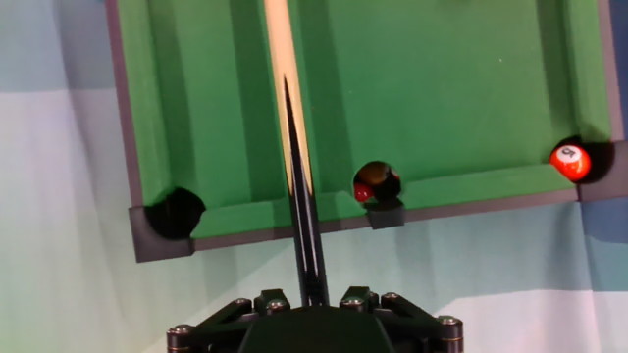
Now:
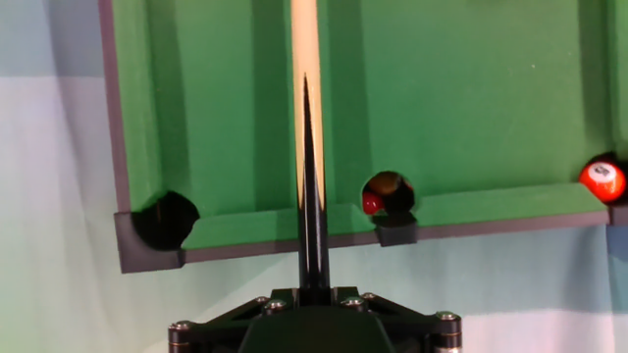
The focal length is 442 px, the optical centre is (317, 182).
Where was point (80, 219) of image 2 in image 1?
[95, 219]
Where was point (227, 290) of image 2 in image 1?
[232, 280]
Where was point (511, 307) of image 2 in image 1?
[497, 285]
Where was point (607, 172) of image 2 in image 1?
[573, 153]
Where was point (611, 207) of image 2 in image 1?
[579, 185]
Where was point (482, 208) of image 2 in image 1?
[461, 190]
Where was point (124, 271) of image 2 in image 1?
[139, 260]
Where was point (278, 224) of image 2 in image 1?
[274, 212]
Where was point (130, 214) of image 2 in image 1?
[143, 208]
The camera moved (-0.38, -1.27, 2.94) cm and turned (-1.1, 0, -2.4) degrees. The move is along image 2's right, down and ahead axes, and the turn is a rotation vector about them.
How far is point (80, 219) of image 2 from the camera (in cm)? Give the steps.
In image 1: (95, 219)
Lens distortion: small
Corrected for the turn = (95, 219) rotated by (1.1, 0, 2.4) degrees = (94, 201)
Disparity in y = 201 - 219 = -18 px
Pixels from centre = 201 - 182 = 19 px
Depth = (focal length × move down - pixels from centre × move ahead) / disparity = (442 × (-1.27) - 19 × 2.94) / (-18) = (-561.34 - 55.86) / (-18) = -617.2 / (-18) = 34.3 cm
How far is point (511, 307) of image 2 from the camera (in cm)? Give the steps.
In image 1: (497, 285)
Lens distortion: small
Corrected for the turn = (497, 285) rotated by (1.1, 0, 2.4) degrees = (492, 283)
Disparity in y = 283 - 307 = -24 px
Pixels from centre = 283 - 182 = 101 px
Depth = (focal length × move down - pixels from centre × move ahead) / disparity = (442 × (-1.27) - 101 × 2.94) / (-24) = (-561.34 - 296.94) / (-24) = -858.28 / (-24) = 35.8 cm
